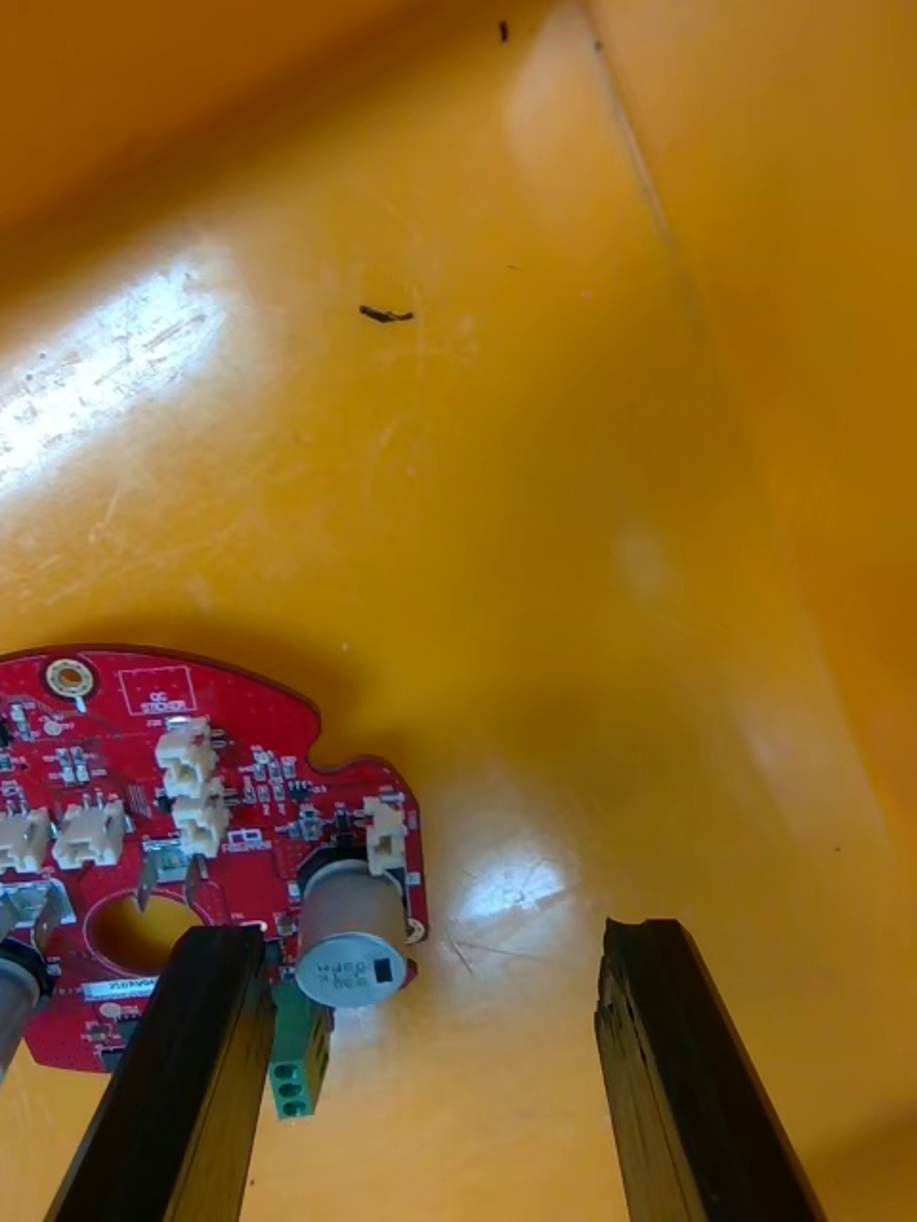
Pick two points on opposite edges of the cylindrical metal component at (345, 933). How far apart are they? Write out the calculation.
Actual size ≈ 1.5 cm
Opposite edges: (300, 933), (405, 933)
Apparent size = 405 − 300 = 105 px
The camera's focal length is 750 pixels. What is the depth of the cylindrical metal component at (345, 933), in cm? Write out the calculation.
Depth = focal length × actual size ÷ apparent size = 750 × 1.5 ÷ 105 = 10.7 cm
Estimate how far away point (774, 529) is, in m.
0.120
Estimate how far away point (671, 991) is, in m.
0.092
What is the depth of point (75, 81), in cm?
8.4
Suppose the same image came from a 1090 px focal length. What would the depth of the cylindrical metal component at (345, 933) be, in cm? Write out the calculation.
Depth = focal length × actual size ÷ apparent size = 1090 × 1.5 ÷ 105 = 15.6 cm
